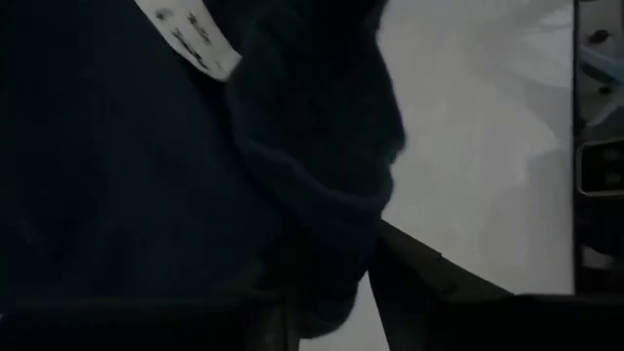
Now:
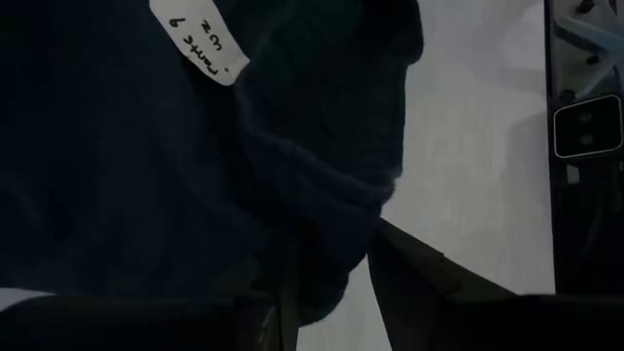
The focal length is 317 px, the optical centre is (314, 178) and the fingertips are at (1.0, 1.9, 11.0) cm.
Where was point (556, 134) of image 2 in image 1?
[581, 168]
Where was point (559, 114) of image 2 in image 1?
[585, 149]
